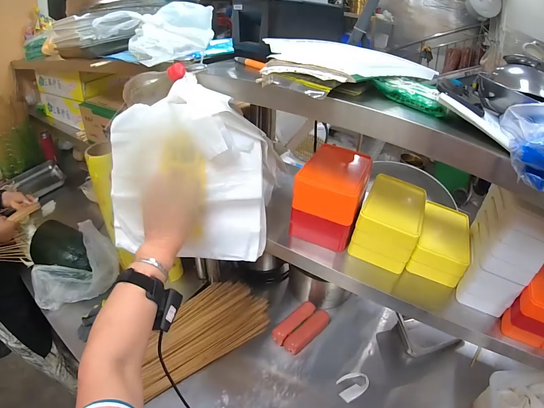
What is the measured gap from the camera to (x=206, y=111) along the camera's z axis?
0.441m

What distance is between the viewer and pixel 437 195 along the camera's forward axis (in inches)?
69.74

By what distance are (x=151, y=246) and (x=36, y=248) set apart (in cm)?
52.4

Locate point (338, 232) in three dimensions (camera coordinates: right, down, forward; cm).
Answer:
(12.1, 5.2, 54.4)

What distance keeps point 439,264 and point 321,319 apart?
33.4 cm

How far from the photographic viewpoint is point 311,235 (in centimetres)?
57.5

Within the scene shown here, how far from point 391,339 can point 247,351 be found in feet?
1.255

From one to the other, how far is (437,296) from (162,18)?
79.0 cm

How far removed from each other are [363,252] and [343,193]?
0.381 ft

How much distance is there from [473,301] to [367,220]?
10.35 inches

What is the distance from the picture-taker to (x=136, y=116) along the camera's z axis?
458mm

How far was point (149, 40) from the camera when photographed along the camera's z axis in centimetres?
48.6

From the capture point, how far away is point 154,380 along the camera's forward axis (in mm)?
550

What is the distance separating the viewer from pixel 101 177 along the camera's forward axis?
1.872 feet

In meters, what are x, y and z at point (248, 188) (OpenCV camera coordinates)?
(-0.039, -0.026, 0.516)

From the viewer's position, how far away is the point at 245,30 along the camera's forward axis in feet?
1.627

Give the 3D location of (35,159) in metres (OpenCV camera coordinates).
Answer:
(-1.179, -0.223, 1.170)

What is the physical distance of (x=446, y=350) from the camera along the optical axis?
0.694 m
